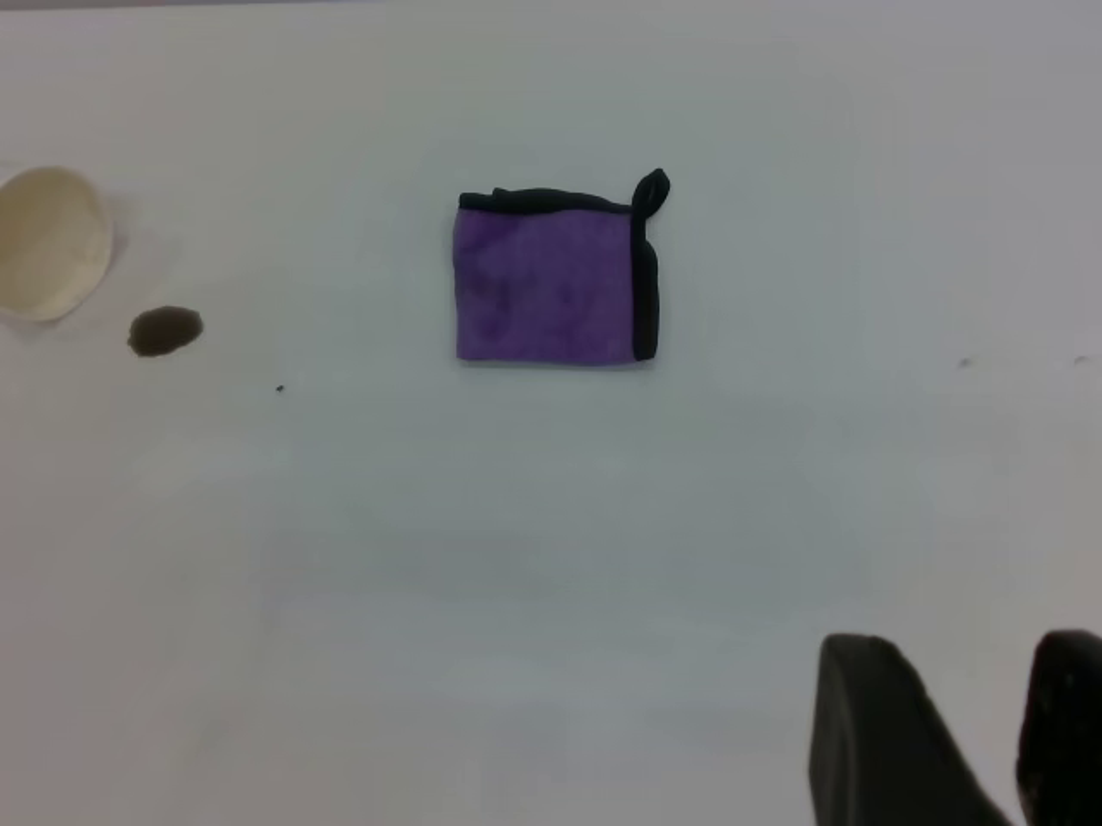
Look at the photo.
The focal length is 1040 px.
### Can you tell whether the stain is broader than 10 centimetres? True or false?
false

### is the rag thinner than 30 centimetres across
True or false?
true

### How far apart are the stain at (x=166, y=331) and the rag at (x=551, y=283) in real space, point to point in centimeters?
22.3

